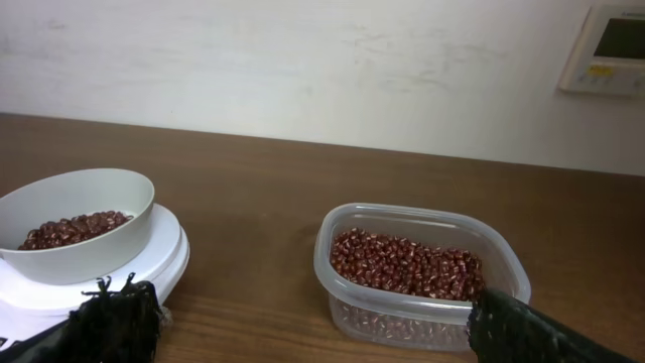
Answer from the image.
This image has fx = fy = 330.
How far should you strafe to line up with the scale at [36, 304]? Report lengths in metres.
0.213 left

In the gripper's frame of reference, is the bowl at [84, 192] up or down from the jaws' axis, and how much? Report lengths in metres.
0.069 down

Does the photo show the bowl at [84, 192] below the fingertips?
no

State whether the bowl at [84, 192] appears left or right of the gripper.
left

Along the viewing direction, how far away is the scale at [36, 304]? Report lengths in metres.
0.243

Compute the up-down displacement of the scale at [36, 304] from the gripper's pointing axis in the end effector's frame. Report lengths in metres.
0.114 down

